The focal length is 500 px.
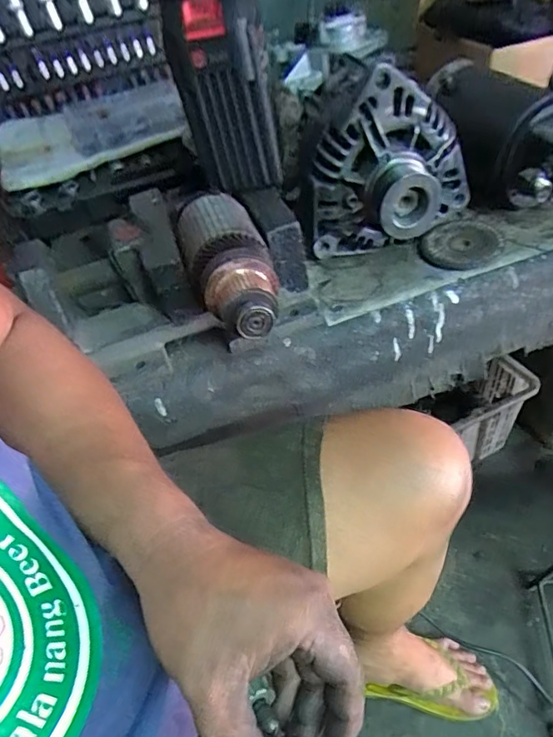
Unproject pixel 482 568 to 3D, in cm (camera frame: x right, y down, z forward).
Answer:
(37.9, 36.7, 83.4)

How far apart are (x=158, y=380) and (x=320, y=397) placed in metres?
0.165

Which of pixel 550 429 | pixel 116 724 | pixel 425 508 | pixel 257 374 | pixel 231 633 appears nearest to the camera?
pixel 231 633

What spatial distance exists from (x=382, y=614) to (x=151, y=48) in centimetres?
89.7

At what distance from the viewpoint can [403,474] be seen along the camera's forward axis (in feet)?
1.179

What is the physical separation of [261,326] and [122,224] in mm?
193

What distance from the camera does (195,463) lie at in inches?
17.33

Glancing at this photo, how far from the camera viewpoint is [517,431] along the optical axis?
1.008 m

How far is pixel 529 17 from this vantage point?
2.530 feet

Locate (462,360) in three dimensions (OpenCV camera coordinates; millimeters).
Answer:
(220, -7, 575)

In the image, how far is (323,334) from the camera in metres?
0.522

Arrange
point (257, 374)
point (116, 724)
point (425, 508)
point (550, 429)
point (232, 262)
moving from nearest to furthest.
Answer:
point (116, 724)
point (425, 508)
point (232, 262)
point (257, 374)
point (550, 429)

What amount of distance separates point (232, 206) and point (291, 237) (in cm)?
6.3

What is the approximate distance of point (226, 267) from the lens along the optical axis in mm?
441

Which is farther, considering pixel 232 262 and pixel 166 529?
pixel 232 262

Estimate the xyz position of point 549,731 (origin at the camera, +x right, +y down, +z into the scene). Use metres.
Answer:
(0.405, 0.540, 0.620)

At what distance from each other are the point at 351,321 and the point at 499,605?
60.1 cm

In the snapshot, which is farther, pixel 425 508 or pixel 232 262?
pixel 232 262

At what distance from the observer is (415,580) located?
17.37 inches

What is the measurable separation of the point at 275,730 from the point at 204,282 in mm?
340

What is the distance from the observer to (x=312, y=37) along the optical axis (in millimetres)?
921

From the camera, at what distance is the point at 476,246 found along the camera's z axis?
57.8cm

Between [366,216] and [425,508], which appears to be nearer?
[425,508]
